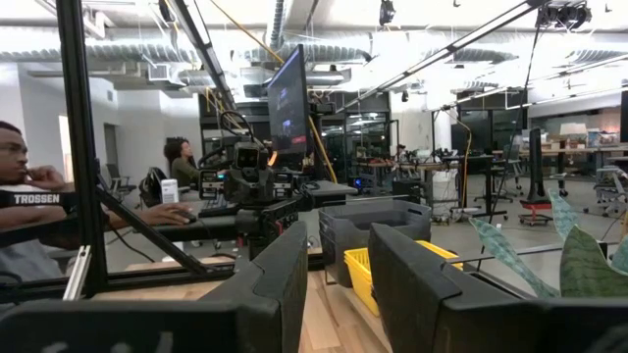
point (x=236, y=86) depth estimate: 4.184m
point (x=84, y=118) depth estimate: 0.667m
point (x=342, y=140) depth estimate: 4.802m
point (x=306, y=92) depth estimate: 1.094m
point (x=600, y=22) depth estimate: 3.671m
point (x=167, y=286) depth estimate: 0.699m
